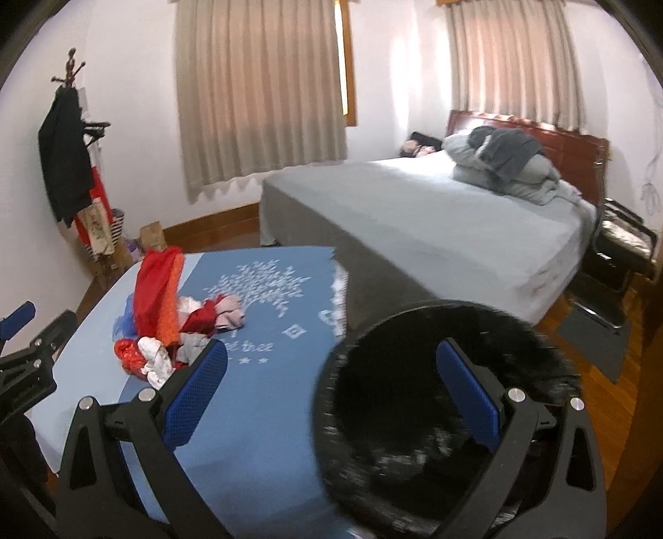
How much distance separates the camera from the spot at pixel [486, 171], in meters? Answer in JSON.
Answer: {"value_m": 1.187}
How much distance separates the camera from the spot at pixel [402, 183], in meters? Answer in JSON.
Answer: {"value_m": 1.275}
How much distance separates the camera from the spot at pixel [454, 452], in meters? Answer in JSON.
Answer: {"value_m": 0.300}
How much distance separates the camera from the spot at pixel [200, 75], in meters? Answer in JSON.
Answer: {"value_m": 1.349}
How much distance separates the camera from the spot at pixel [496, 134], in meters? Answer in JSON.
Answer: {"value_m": 1.035}
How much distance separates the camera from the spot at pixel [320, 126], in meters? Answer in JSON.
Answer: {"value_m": 2.069}
